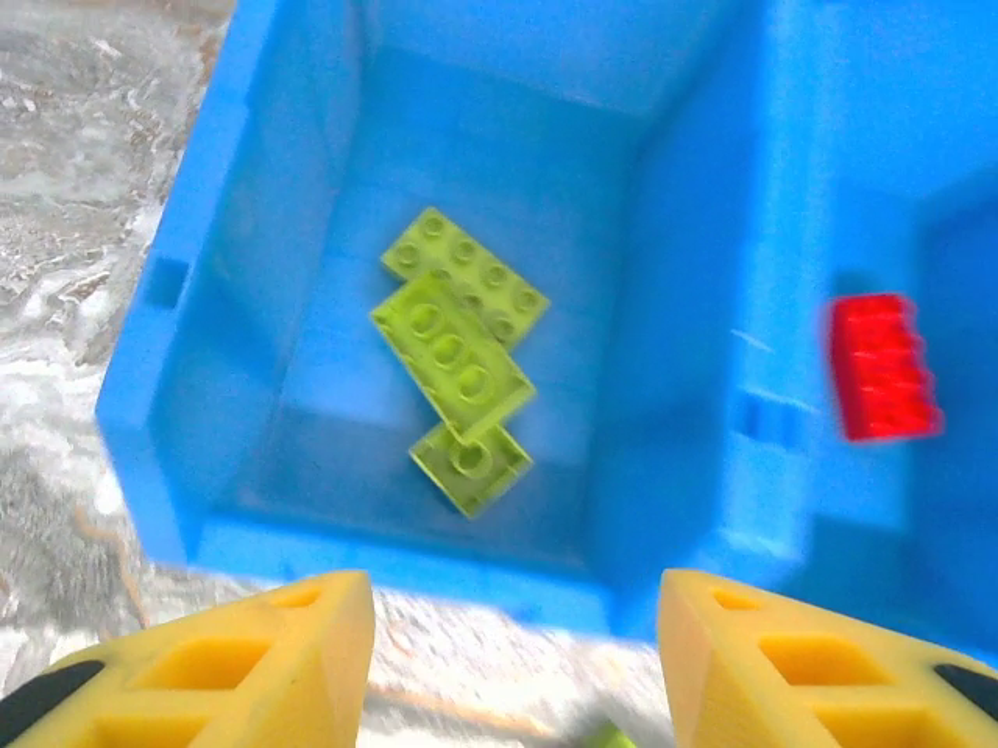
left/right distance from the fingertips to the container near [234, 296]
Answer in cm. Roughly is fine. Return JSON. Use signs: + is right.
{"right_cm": -7}

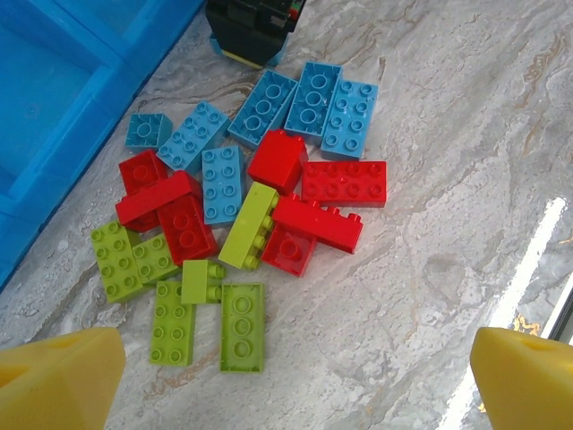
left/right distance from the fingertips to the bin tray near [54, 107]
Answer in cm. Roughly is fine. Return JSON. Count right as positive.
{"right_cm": -24}

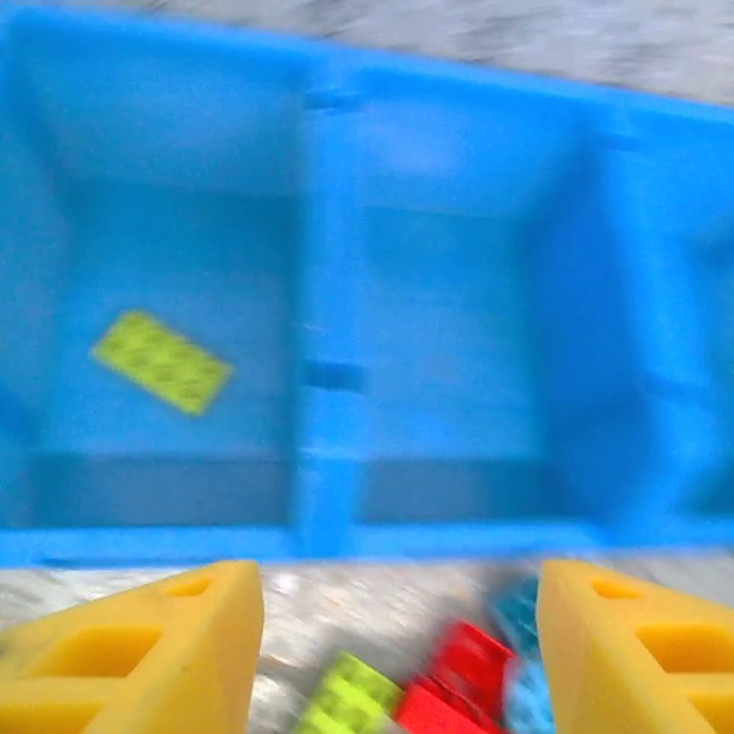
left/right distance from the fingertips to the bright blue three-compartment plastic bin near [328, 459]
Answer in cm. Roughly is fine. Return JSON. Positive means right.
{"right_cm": -3}

